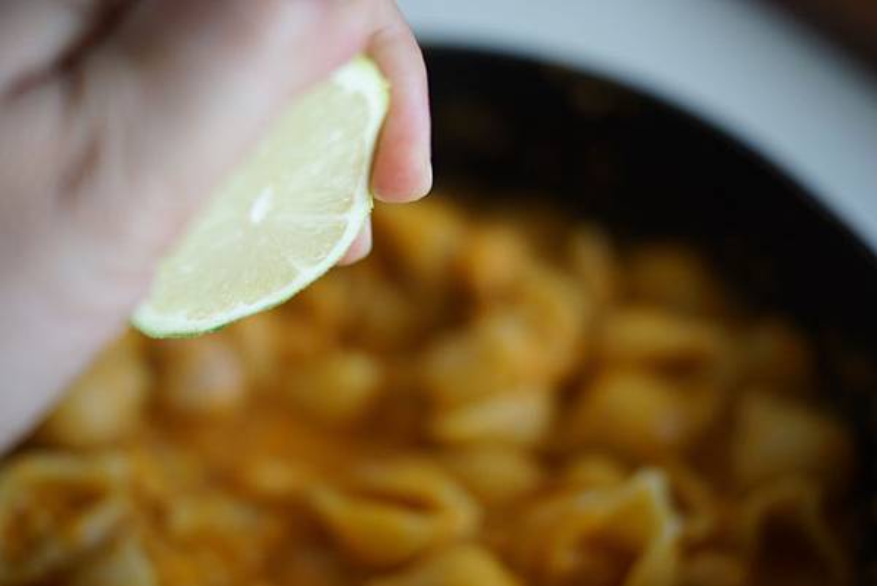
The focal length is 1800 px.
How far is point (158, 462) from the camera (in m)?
0.381
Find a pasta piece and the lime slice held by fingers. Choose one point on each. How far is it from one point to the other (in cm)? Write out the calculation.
Pasta piece: at (396, 512), depth: about 36.8 cm
Lime slice held by fingers: at (275, 212), depth: about 28.0 cm
Gap in the image plane: about 6.0 cm
Depth gap = 36.8 - 28.0 = 8.8 cm
Total distance = sqrt(gap in the image plane^2 + depth gap^2) = sqrt(6.0^2 + 8.8^2) = 10.7 cm
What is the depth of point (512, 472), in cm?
37.6
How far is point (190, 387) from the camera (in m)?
0.385
